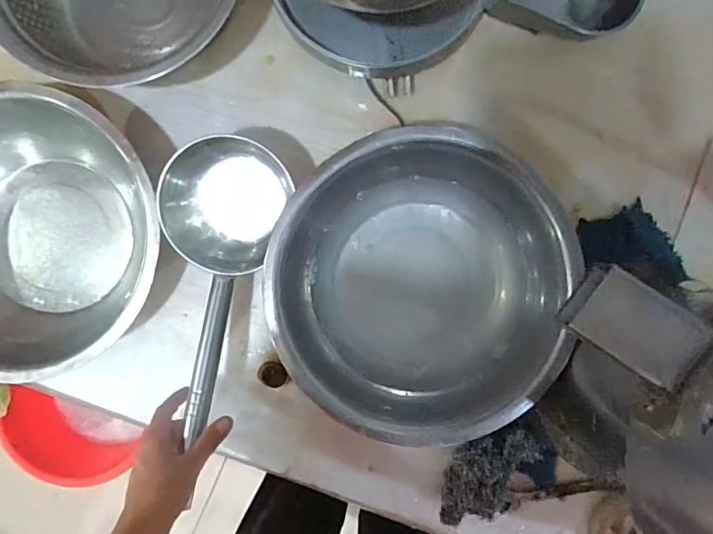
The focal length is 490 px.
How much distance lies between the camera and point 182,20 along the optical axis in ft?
2.005

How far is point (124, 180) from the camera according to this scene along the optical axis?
579 millimetres

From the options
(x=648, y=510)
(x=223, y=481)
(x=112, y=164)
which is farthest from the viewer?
(x=223, y=481)

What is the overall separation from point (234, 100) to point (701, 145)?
1.863 feet

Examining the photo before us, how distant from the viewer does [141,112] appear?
0.606 metres

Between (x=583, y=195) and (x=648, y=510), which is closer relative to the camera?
(x=648, y=510)

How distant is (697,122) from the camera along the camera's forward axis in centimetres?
58.0

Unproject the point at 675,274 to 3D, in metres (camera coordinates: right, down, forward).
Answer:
(0.369, 0.009, 0.565)

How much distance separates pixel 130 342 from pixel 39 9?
1.322ft

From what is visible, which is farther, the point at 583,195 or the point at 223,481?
the point at 223,481

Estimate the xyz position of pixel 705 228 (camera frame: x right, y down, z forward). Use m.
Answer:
(0.405, -0.044, 0.567)

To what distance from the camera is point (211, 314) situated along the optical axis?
1.724 ft

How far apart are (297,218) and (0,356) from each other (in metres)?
0.390

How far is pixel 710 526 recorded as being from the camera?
23.0 centimetres

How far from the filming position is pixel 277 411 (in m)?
0.598

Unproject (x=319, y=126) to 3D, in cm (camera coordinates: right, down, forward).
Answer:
(-4.7, -17.7, 61.8)

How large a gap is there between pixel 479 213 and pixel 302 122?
24.9 cm

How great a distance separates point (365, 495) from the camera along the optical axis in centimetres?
59.7

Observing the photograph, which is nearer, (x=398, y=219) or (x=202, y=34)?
(x=202, y=34)

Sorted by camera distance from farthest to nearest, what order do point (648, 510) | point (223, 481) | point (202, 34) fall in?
point (223, 481)
point (202, 34)
point (648, 510)

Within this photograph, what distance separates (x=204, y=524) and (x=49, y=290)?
756 mm

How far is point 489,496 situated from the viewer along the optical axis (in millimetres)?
543

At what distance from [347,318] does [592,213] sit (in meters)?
0.315
